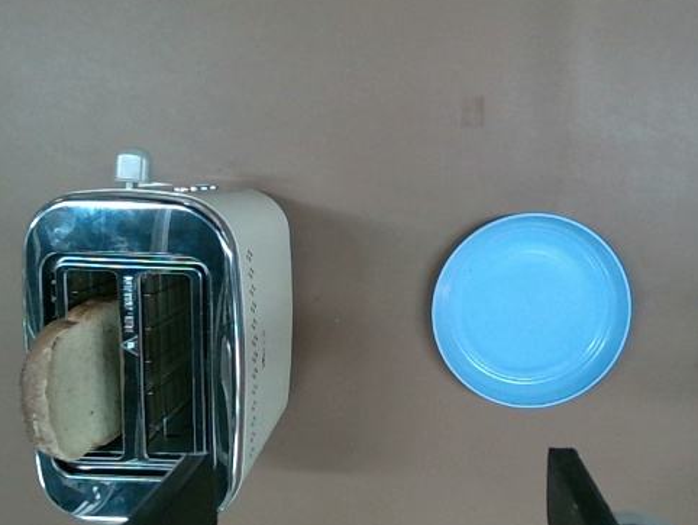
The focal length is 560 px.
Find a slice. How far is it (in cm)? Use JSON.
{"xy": [70, 382], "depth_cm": 37.4}
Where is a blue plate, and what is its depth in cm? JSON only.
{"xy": [533, 292], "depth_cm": 57.1}
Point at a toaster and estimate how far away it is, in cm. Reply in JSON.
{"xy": [191, 258], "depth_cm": 38.5}
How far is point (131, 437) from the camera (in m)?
0.405
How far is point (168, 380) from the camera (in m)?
0.441
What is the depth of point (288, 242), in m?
0.547
